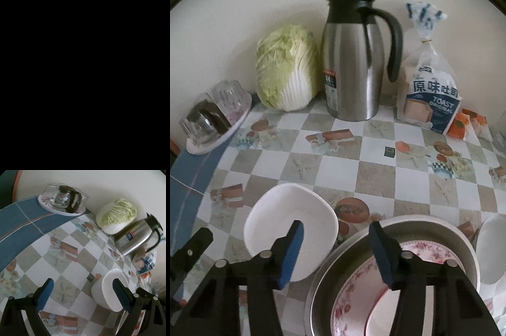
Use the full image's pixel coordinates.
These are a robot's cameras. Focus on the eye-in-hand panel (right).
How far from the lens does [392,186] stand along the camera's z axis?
256 millimetres

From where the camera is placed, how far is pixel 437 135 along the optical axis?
31.7 cm

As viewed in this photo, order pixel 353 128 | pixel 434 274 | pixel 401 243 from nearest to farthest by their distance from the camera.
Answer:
pixel 434 274
pixel 401 243
pixel 353 128

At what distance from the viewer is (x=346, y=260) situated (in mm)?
145

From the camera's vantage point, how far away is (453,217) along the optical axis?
216mm

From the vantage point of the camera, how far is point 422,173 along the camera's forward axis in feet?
0.869

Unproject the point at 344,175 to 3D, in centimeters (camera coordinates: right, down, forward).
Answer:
(1.0, 1.3, 27.0)

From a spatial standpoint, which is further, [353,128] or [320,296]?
[353,128]

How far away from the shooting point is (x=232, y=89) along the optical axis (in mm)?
347

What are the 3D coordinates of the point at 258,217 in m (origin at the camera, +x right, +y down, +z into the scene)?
(-0.105, 0.063, 0.182)

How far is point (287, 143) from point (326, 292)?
278 millimetres

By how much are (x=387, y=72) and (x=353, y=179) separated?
193 millimetres

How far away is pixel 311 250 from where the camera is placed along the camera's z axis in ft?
0.676

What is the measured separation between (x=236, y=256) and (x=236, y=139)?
0.277 m

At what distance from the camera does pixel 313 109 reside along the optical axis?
1.238ft

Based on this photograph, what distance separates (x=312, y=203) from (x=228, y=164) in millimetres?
251

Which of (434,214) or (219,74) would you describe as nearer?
(434,214)
